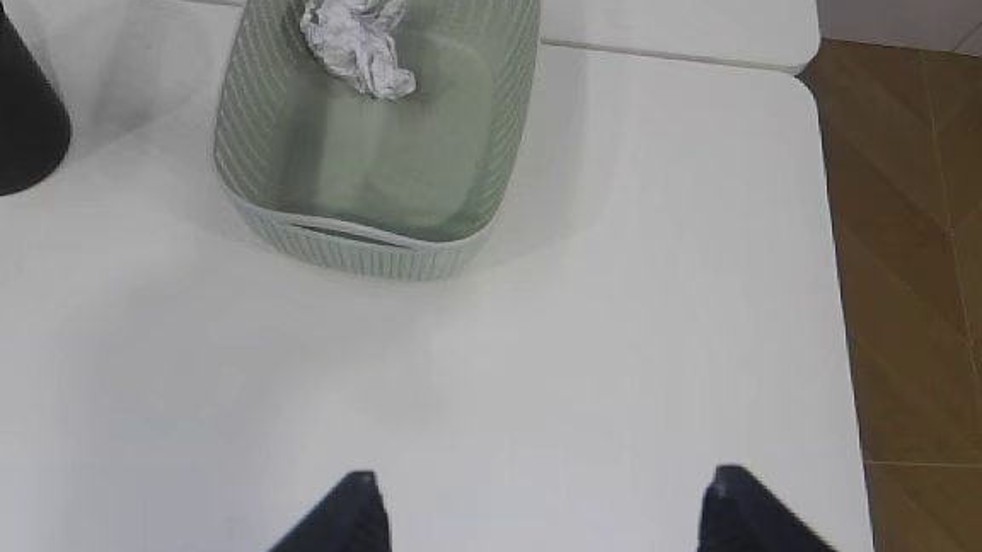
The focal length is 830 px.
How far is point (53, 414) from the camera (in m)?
0.445
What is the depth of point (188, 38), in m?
0.531
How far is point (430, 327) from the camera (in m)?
0.497
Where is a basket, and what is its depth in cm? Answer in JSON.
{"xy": [275, 164], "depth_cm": 50.0}
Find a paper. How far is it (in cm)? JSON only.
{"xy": [357, 29], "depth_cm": 49.1}
